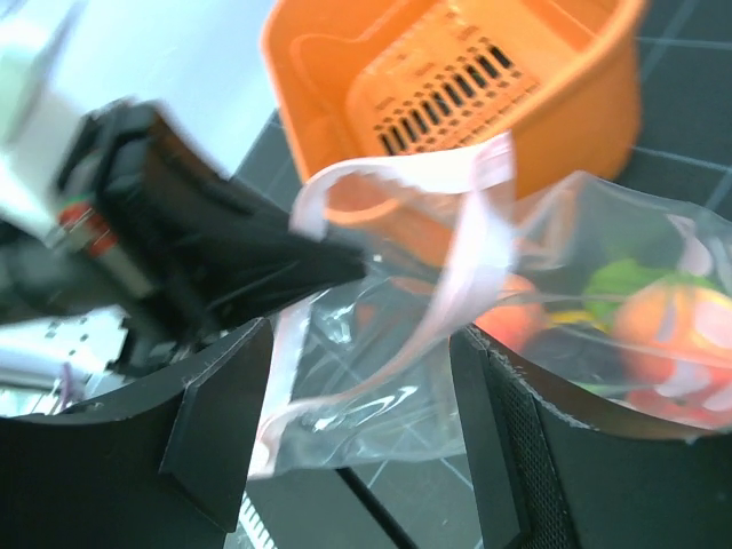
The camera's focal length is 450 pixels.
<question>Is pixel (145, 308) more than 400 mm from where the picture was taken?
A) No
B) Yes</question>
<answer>A) No</answer>
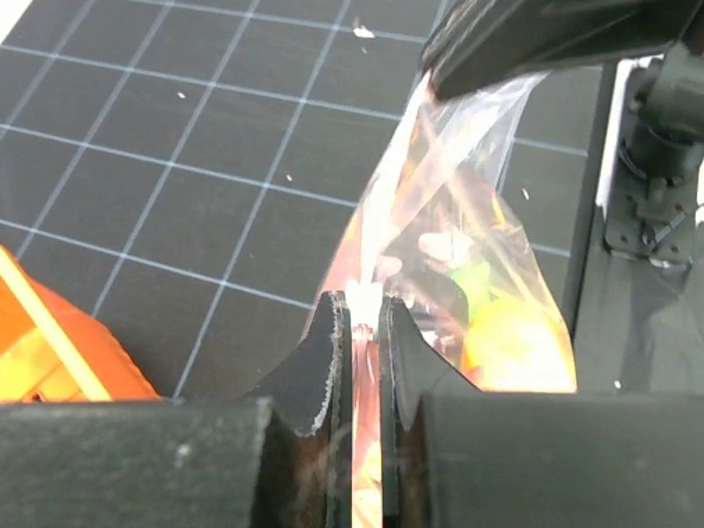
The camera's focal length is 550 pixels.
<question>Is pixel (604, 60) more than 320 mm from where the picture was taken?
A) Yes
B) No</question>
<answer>B) No</answer>
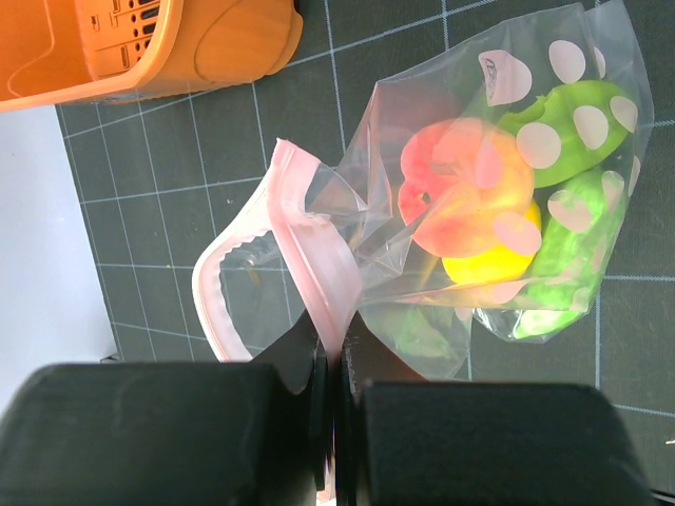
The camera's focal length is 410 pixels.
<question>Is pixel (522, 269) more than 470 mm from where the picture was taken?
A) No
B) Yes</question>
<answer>A) No</answer>
